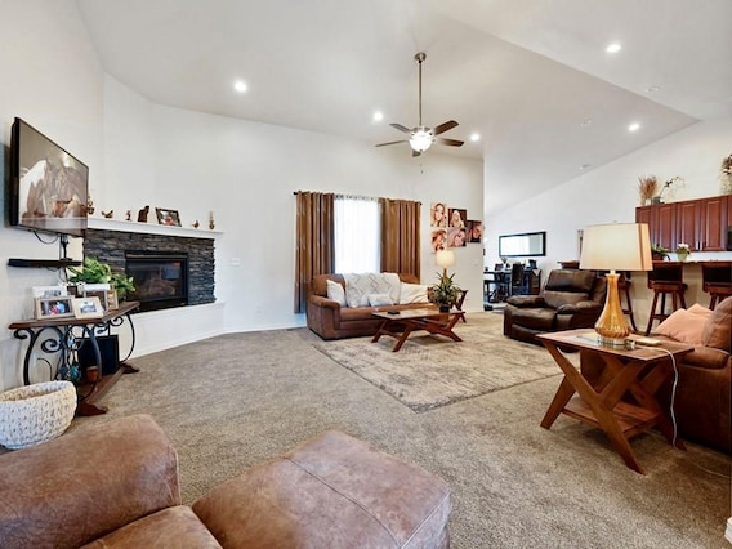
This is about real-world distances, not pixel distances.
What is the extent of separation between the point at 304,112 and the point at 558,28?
3.40 meters

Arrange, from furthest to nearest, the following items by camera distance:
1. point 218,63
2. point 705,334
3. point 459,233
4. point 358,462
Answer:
point 459,233 → point 218,63 → point 705,334 → point 358,462

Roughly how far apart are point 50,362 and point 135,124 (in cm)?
324

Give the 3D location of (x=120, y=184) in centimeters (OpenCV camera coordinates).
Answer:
(-310, -113, 447)

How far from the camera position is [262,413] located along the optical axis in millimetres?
2544

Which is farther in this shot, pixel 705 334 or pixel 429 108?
pixel 429 108

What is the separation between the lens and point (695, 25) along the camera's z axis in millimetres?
3319

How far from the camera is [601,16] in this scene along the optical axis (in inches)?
127

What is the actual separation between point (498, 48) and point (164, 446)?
4.69 metres

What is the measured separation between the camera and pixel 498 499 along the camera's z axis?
1.57m

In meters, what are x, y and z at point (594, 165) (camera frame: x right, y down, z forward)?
(5.33, -2.53, 7.81)

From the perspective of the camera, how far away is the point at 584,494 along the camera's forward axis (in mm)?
1585

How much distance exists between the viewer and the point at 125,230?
4170 mm

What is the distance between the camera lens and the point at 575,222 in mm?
8511

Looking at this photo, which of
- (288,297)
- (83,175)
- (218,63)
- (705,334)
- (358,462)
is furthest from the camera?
(288,297)

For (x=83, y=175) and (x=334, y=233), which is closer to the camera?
(x=83, y=175)

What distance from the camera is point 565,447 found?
78.3 inches

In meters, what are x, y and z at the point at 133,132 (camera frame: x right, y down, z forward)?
(-3.04, -1.87, 4.62)

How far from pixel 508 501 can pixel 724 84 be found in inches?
250

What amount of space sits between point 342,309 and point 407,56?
3.31 m

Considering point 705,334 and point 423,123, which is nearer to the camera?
point 705,334

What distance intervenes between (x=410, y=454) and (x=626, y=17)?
437 centimetres

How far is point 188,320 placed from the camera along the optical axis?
4.80m
